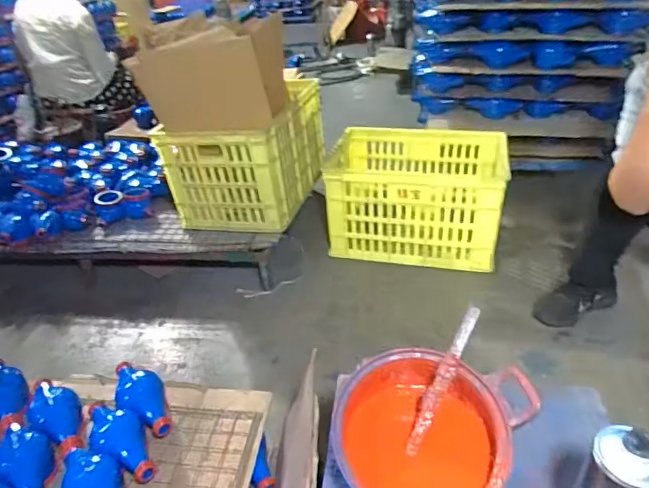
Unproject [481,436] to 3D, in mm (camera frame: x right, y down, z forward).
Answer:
(193, 236, 578)

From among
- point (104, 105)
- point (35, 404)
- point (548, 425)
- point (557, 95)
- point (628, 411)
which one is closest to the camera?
point (548, 425)

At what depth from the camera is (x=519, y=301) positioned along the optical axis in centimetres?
126.9

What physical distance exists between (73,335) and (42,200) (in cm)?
49.5

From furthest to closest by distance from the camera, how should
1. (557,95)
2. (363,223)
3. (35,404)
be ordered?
(557,95) > (363,223) > (35,404)

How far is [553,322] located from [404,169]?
703mm

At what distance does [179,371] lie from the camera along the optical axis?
3.870 feet

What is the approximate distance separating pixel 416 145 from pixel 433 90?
311mm

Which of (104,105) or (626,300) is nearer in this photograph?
(626,300)

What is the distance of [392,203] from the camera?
138.4 cm

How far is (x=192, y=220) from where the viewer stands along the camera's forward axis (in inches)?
56.84

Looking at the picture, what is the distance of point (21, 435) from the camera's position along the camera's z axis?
81.1 centimetres

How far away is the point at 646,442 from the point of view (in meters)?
0.428

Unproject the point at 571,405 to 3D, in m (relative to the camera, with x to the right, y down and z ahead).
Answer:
(0.352, 0.230, 0.673)

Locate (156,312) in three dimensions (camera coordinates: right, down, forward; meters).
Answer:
(-0.518, 0.210, 1.454)

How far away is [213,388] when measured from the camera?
982 millimetres

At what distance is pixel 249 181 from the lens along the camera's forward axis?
1.332 metres

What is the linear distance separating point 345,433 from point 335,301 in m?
0.758

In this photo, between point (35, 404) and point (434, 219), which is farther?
point (434, 219)

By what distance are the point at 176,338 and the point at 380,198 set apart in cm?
69.1

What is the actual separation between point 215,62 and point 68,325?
2.763 ft

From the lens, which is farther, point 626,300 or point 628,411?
point 626,300

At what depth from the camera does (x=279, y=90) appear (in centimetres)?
130.2
